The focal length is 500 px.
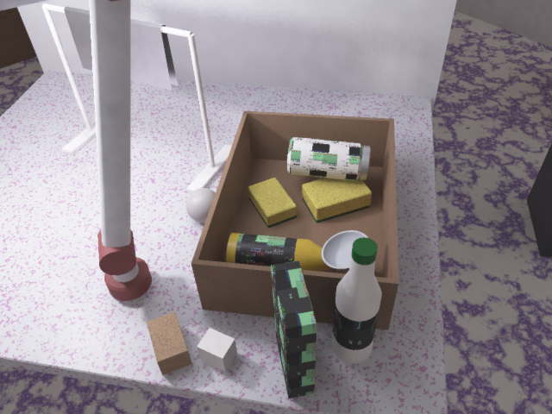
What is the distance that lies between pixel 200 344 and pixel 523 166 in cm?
213.0

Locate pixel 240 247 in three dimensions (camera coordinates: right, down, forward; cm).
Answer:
(-5.9, 6.6, 82.2)

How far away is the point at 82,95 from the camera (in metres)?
1.305

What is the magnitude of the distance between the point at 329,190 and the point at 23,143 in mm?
734

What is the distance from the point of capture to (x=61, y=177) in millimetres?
1070

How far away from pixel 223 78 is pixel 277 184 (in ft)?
1.544

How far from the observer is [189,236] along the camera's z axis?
93.2 cm

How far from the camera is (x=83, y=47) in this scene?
979 millimetres

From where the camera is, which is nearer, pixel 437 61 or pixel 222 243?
pixel 222 243

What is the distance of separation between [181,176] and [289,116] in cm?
26.3

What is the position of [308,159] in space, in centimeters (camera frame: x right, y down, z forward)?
(6.0, -8.7, 92.0)

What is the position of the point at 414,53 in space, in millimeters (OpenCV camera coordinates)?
(325, -361, 1165)

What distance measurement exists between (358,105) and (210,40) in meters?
0.402

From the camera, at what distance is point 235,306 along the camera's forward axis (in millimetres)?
795

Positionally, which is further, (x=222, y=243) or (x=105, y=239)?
(x=222, y=243)

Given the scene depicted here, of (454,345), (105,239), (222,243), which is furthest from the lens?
(454,345)

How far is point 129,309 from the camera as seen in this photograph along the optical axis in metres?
0.822

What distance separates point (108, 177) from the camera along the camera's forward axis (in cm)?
67.2

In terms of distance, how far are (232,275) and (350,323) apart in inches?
7.38

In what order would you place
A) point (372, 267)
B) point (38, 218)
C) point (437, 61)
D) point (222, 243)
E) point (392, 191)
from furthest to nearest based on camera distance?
point (437, 61), point (38, 218), point (222, 243), point (392, 191), point (372, 267)

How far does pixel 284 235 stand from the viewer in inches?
36.24

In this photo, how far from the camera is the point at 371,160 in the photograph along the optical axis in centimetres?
104.1

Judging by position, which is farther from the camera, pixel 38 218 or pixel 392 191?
pixel 38 218
